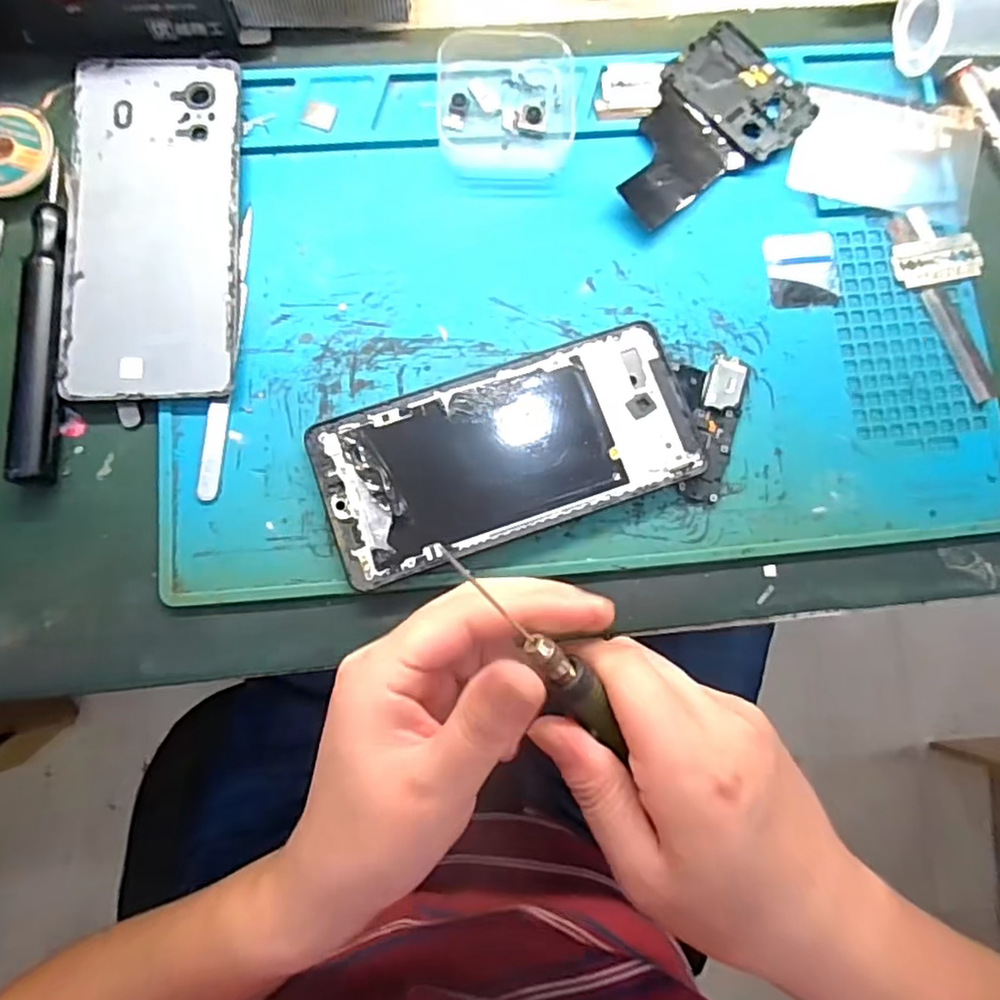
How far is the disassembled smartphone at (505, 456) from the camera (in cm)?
28.0
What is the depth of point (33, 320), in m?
0.271
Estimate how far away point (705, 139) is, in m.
0.303
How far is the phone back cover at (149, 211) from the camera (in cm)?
28.7
